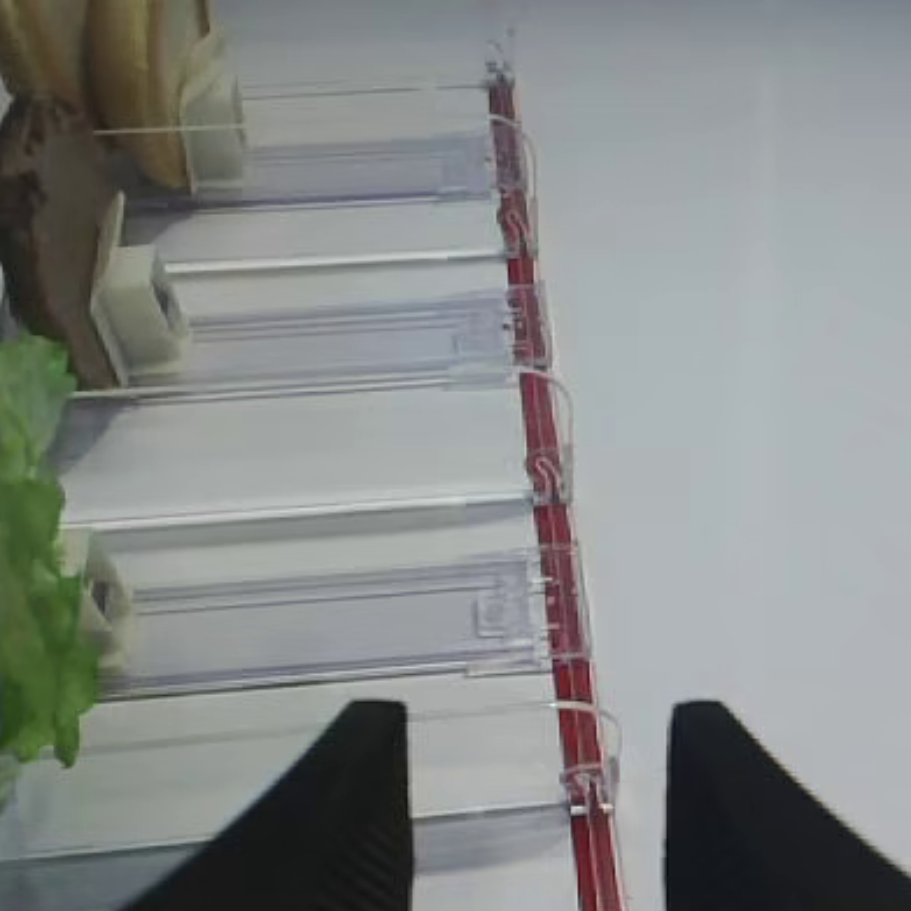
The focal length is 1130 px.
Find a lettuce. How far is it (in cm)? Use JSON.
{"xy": [45, 662], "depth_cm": 25.4}
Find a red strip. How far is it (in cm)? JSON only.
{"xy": [595, 844], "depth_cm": 29.7}
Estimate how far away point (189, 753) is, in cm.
31.1
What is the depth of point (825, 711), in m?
0.32
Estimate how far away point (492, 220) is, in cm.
45.0
